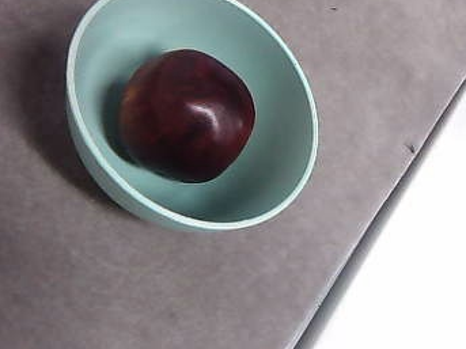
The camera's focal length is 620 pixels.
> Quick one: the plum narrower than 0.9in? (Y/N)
N
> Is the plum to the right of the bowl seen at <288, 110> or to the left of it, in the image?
left
